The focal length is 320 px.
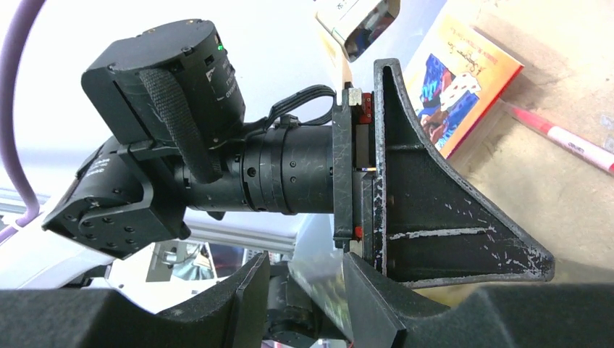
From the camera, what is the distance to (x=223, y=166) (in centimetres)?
18.4

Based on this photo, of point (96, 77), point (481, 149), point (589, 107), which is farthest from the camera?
point (481, 149)

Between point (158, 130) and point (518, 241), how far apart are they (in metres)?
0.181

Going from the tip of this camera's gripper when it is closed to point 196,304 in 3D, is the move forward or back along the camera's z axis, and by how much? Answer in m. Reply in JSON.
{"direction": "back", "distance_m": 0.069}

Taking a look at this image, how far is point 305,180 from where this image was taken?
17.3cm

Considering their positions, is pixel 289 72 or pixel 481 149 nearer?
pixel 481 149

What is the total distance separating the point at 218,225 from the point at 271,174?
1.849 ft

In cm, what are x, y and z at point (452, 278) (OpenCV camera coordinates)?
(6.4, 4.5, 14.1)

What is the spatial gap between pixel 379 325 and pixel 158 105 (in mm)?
129

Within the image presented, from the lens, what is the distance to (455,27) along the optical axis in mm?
307

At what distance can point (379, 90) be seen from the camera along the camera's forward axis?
135 mm

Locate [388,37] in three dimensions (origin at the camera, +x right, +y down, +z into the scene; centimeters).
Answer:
(10.7, -19.7, 43.9)

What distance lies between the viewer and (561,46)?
239mm

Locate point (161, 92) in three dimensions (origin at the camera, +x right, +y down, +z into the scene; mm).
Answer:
(-66, -38, 138)

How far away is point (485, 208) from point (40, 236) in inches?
10.72

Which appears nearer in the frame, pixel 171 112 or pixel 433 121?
pixel 171 112

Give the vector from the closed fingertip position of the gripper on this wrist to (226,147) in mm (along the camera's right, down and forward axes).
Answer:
(-48, -54, 38)

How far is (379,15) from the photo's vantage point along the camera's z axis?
176mm

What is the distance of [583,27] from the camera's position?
0.228m

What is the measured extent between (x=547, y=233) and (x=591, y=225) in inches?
1.11

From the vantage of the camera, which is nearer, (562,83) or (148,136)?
(148,136)

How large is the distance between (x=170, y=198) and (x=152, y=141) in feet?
0.143

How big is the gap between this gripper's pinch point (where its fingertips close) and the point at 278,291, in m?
0.237

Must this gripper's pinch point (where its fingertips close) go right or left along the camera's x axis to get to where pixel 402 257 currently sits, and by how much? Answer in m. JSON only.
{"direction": "right", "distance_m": 0.045}

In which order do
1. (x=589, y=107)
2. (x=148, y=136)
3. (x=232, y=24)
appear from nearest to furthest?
(x=148, y=136)
(x=589, y=107)
(x=232, y=24)

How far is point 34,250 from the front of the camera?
0.712 ft

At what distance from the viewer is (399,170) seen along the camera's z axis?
14.6cm
